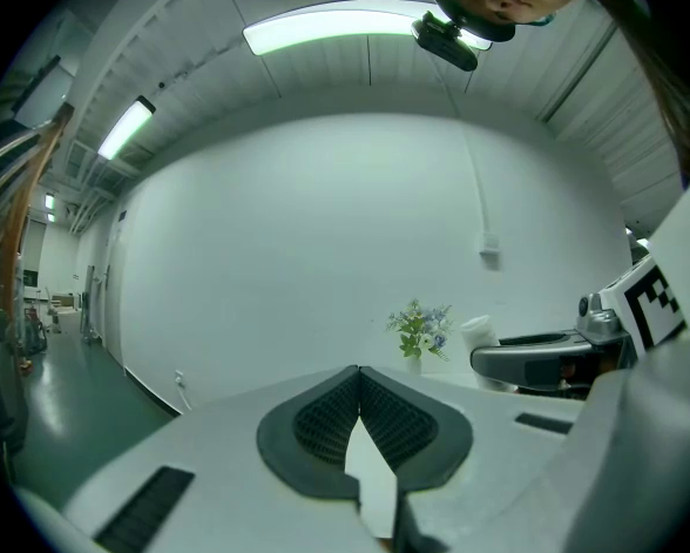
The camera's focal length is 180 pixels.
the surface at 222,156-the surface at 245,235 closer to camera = the surface at 245,235
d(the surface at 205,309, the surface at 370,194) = 1049 mm
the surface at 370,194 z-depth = 784 mm
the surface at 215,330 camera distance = 810 mm
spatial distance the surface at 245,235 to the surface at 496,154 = 1510 mm
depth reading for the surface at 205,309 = 834 mm
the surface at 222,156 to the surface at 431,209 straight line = 1394 mm
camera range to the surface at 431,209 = 737 mm
